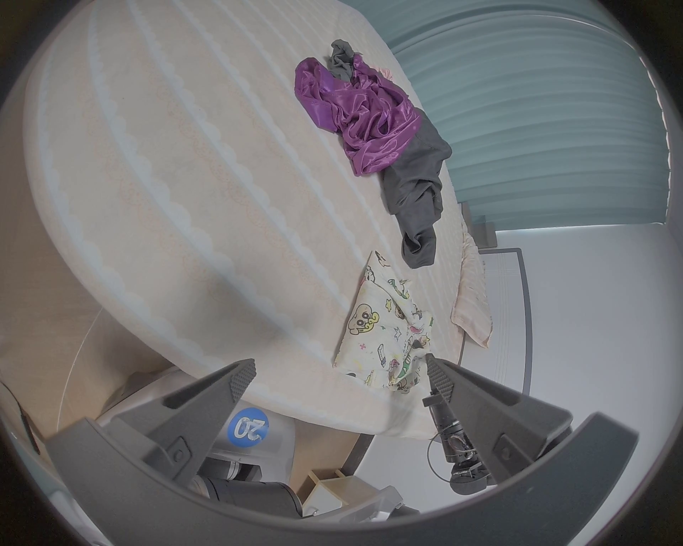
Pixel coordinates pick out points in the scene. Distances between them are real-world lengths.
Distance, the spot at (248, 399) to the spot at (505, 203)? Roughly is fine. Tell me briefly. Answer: About 204 cm, straight-line.
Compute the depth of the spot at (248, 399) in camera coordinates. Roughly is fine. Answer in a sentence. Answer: I'd estimate 17 cm.
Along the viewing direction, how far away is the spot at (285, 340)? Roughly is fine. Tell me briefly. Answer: Approximately 19 cm.
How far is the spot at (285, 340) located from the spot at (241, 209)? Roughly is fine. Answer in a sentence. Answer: It's about 14 cm.
